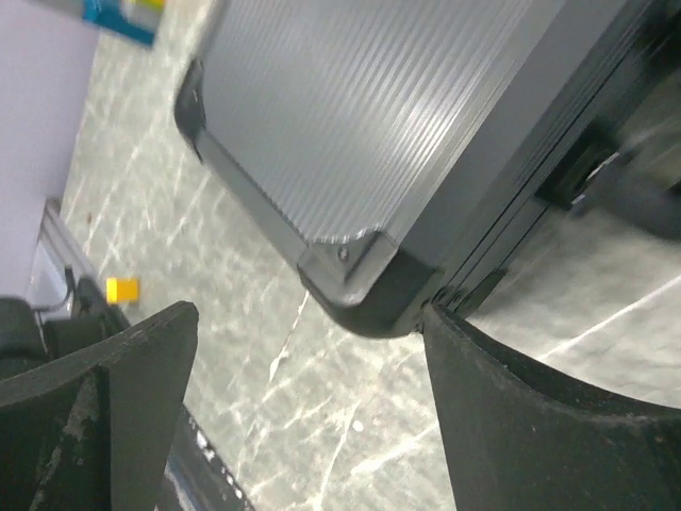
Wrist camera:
For this image, determine the depth of point 276,185. Give it in cm. Roughly is fine. Number only.
22

For this image, determine the depth of point 564,175. Give it in cm. Roughly is fine. Number only.
19

For this image, determine the depth of point 411,124. Give it in cm. Roughly is fine. Number only.
18

For this image, determine the depth of point 131,358. Give it in cm. Roughly is fine. Number only.
10

For this image, determine the depth of point 126,181. Give it in cm. Roughly is fine. Number only.
54

For this image, determine the depth of point 119,51. Give it in cm. Roughly is fine. Number only.
56

